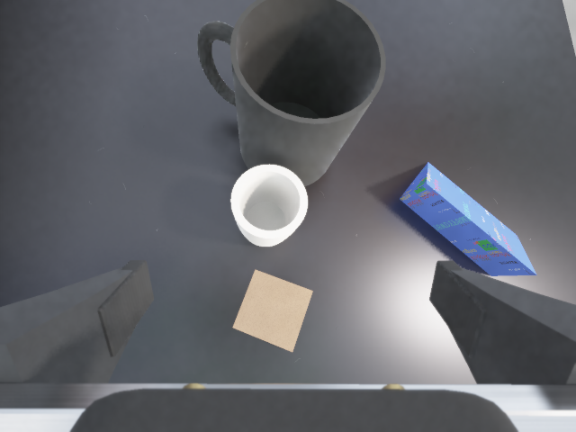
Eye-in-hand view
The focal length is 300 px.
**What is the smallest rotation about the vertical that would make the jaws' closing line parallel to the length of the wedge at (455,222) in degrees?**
around 41°

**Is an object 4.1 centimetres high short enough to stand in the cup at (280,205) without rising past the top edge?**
yes

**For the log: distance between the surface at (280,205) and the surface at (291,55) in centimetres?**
around 11.5 centimetres

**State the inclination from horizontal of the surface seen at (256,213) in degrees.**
around 0°

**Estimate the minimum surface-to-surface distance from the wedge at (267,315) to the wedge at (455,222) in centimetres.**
around 11.8 centimetres

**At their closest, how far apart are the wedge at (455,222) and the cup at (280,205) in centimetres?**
around 10.1 centimetres

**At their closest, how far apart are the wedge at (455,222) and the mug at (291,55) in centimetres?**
around 7.1 centimetres

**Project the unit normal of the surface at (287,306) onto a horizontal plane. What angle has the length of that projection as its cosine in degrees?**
around 79°

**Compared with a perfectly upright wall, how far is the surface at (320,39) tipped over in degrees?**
around 0°

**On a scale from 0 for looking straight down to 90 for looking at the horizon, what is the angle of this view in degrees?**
around 14°

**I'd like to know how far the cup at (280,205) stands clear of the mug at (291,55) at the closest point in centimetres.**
around 0.8 centimetres

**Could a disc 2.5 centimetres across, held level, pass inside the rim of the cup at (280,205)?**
yes

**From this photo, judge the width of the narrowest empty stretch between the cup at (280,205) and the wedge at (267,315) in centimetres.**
around 2.0 centimetres

